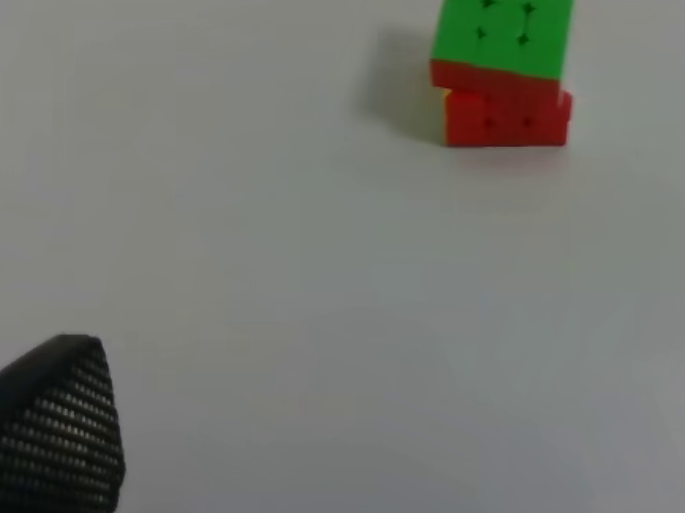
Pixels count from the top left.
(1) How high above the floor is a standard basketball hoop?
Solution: 10 feet (about 3.05 m)
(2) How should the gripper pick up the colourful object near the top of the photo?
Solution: Hold it gently on opposite sides so that its layers don't twist.
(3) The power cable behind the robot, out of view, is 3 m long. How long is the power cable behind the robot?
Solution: 3 m
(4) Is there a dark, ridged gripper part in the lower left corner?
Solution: Yes, there is a dark, ridged part in that corner.
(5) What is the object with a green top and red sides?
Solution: A puzzle cube
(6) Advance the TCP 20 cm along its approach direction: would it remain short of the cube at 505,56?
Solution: Yes
